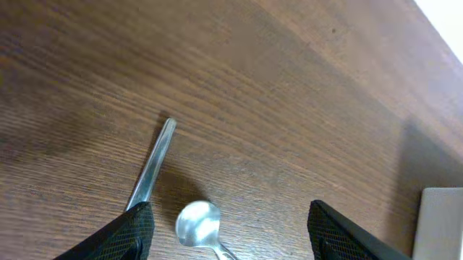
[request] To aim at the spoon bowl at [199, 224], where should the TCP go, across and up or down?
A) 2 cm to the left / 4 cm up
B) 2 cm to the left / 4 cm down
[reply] B
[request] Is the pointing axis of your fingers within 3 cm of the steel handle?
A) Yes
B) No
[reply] B
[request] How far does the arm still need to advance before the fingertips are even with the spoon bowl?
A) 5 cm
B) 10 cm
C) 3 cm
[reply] C
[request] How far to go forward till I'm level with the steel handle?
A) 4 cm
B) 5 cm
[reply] A
